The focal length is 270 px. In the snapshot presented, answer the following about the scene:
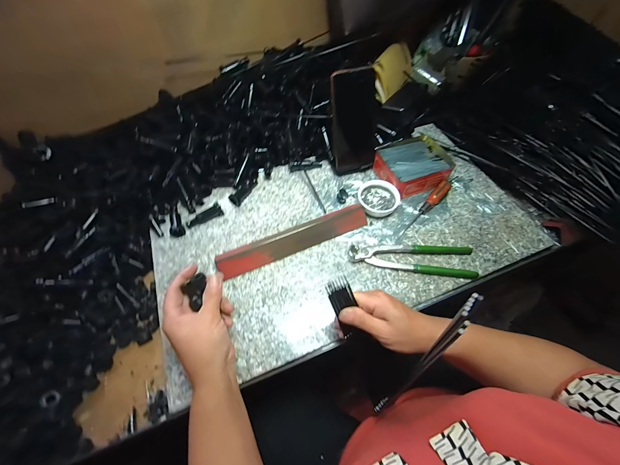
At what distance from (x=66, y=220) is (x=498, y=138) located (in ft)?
2.710

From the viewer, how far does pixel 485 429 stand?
243 mm

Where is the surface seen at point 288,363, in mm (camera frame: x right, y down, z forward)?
(-28, 177, 360)

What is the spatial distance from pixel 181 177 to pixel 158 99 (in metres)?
0.249

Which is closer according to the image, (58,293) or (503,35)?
(58,293)

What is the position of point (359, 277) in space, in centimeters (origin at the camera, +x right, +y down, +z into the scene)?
(7.9, 7.1, 42.3)

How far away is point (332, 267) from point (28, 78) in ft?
2.189

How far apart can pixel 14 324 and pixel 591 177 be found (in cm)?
92.3

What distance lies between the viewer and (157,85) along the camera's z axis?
58.4cm

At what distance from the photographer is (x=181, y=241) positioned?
0.461 metres

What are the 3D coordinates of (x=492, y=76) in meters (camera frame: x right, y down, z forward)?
(0.409, -0.348, 0.596)

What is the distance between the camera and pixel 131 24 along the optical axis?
496 millimetres

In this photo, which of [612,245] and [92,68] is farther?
[92,68]

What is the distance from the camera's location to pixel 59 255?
16.44 inches

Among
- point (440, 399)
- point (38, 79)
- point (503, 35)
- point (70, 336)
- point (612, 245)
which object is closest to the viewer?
point (440, 399)

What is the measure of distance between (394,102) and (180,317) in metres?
0.599

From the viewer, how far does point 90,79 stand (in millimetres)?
536

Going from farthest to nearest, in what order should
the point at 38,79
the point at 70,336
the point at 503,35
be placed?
1. the point at 503,35
2. the point at 38,79
3. the point at 70,336

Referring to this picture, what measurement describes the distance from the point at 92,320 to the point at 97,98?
46.0 centimetres

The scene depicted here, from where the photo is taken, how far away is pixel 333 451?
42.9 centimetres

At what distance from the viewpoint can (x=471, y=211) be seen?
1.627ft

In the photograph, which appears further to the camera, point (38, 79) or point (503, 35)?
point (503, 35)

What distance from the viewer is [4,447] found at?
0.313 meters
